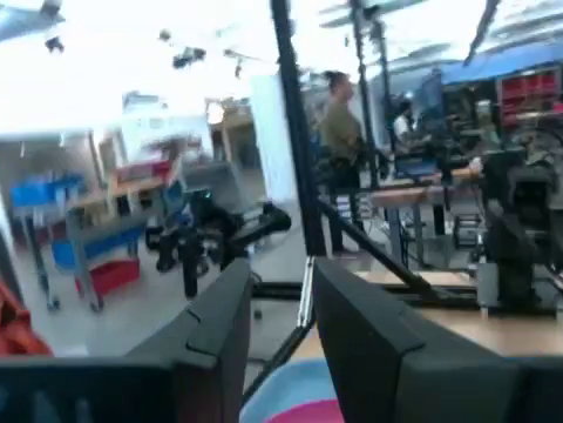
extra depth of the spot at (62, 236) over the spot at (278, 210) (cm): 237.4
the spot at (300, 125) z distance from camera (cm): 76.6
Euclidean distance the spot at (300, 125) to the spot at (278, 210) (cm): 36.7
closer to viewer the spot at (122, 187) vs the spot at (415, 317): spot at (415, 317)
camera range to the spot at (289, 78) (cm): 73.9
